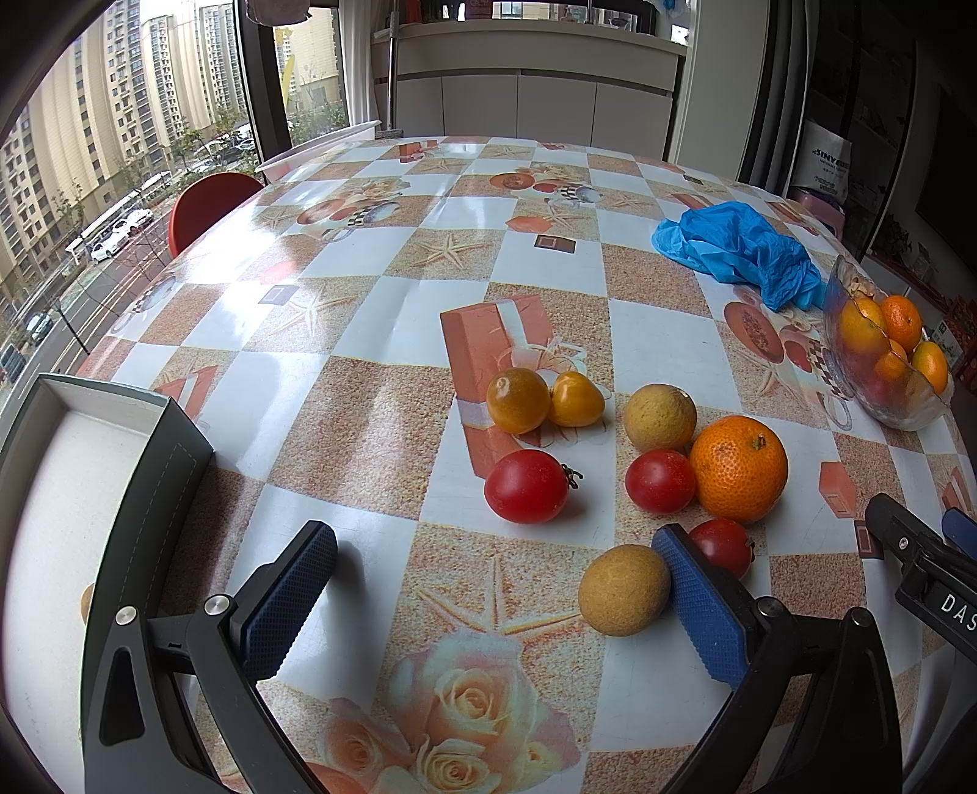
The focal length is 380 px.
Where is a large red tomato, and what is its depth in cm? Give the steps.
Position in the image: (527, 486)
Edges: (495, 465), (560, 509)
Span in the image = sqrt((560 - 495)**2 + (509 - 465)**2) = 78 px
Real span ~ 2.3 cm
Depth = focal length * real span / span in the image = 380 * 2.3 / 78 = 11.2 cm
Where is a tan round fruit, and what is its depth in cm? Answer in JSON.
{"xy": [626, 586], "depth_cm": 8.7}
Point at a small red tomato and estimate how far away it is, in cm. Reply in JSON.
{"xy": [659, 480], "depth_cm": 10.8}
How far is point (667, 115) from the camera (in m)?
0.973
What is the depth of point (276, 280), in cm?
21.0
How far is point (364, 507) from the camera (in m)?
0.122
